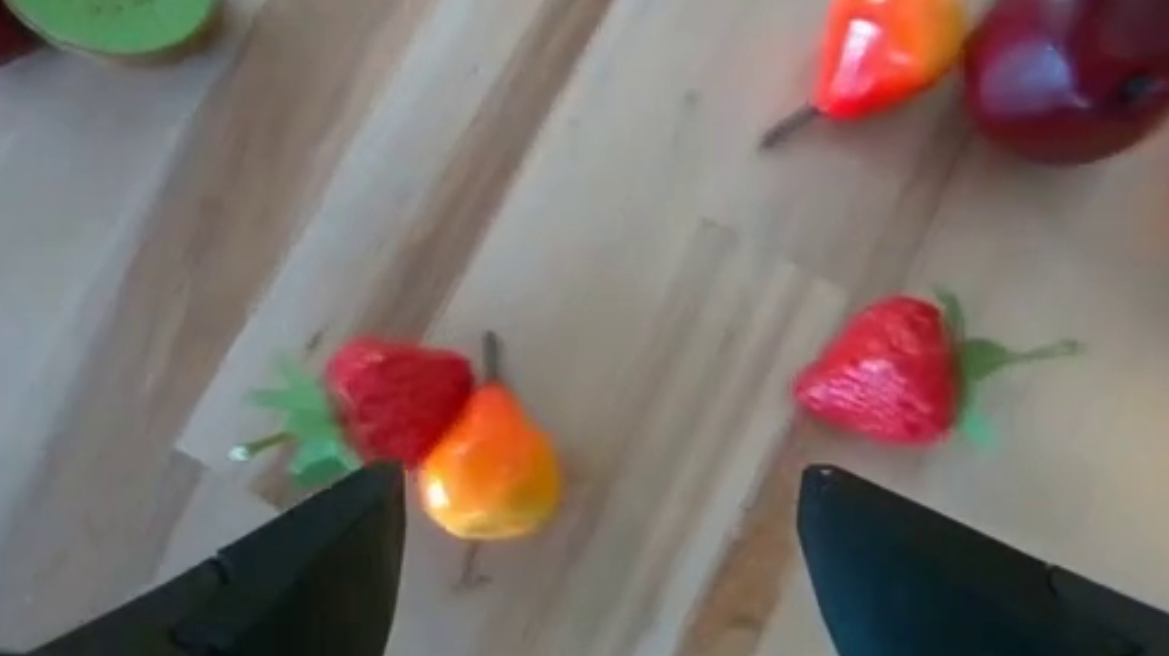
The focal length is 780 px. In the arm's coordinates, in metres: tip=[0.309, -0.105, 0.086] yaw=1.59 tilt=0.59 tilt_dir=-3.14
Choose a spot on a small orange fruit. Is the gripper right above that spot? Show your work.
Small orange fruit: at (490, 471)
Where the gripper would land: (567, 527)
Gap right in the picture: about -0.017 m
Gap up in the picture: about 0.010 m
Picture right, in the arm's axes = (cos(yaw), sin(yaw)) = (cos(1.59), sin(1.59)) = (-0.019, 1.000)
Picture up, in the arm's axes = (-sin(yaw), cos(yaw)) = (-1.000, -0.019)
Move = gap right * picture right + gap up * picture up = -0.017 * (-0.019, 1.000) + 0.010 * (-1.000, -0.019) = (-0.010, -0.017) m
Target = tip + move = (0.309, -0.105) + (-0.010, -0.017) = (0.299, -0.122) m
Length of the move = sqrt((-0.010)^2 + (-0.017)^2) = 0.01972 m
Lined up (within 0.02 m)? 0.01972 < 0.02, so yes
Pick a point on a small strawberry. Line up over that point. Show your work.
Small strawberry: at (385, 394)
Where the gripper would land: (567, 527)
Gap right in the picture: about -0.039 m
Gap up in the picture: about 0.027 m
Picture right, in the arm's axes = (cos(yaw), sin(yaw)) = (cos(1.59), sin(1.59)) = (-0.019, 1.000)
Picture up, in the arm's axes = (-sin(yaw), cos(yaw)) = (-1.000, -0.019)
Move = gap right * picture right + gap up * picture up = -0.039 * (-0.019, 1.000) + 0.027 * (-1.000, -0.019) = (-0.026, -0.040) m
Target = tip + move = (0.309, -0.105) + (-0.026, -0.040) = (0.283, -0.145) m
Length of the move = sqrt((-0.026)^2 + (-0.040)^2) = 0.048 m
Lined up before the move (within 0.02 m)? 0.048 >= 0.02, so no
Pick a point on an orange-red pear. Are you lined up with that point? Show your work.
Orange-red pear: at (881, 36)
Where the gripper would land: (567, 527)
Gap right in the picture: about 0.071 m
Gap up in the picture: about 0.109 m
Picture right, in the arm's axes = (cos(yaw), sin(yaw)) = (cos(1.59), sin(1.59)) = (-0.019, 1.000)
Picture up, in the arm's axes = (-sin(yaw), cos(yaw)) = (-1.000, -0.019)
Move = gap right * picture right + gap up * picture up = 0.071 * (-0.019, 1.000) + 0.109 * (-1.000, -0.019) = (-0.110, 0.069) m
Target = tip + move = (0.309, -0.105) + (-0.110, 0.069) = (0.199, -0.036) m
Length of the move = sqrt((-0.110)^2 + 0.069^2) = 0.130 m
Lined up (within 0.02 m)? 0.130 >= 0.02, so no
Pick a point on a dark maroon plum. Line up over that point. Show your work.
Dark maroon plum: at (1096, 36)
Where the gripper would land: (567, 527)
Gap right in the picture: about 0.104 m
Gap up in the picture: about 0.094 m
Picture right, in the arm's axes = (cos(yaw), sin(yaw)) = (cos(1.59), sin(1.59)) = (-0.019, 1.000)
Picture up, in the arm's axes = (-sin(yaw), cos(yaw)) = (-1.000, -0.019)
Move = gap right * picture right + gap up * picture up = 0.104 * (-0.019, 1.000) + 0.094 * (-1.000, -0.019) = (-0.096, 0.102) m
Target = tip + move = (0.309, -0.105) + (-0.096, 0.102) = (0.213, -0.003) m
Length of the move = sqrt((-0.096)^2 + 0.102^2) = 0.140 m
Lined up before the move (within 0.02 m)? 0.140 >= 0.02, so no
